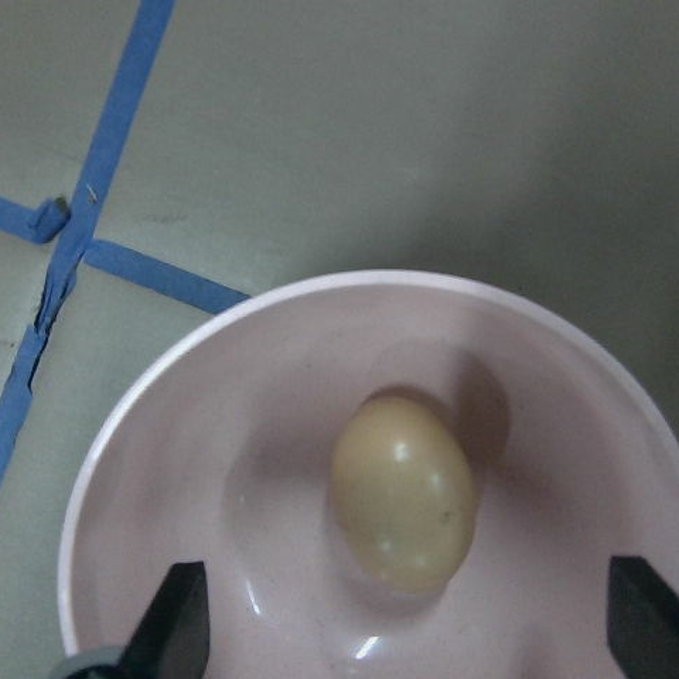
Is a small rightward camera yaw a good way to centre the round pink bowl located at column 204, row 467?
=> no
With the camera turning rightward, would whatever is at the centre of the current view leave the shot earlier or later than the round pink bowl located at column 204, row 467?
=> later
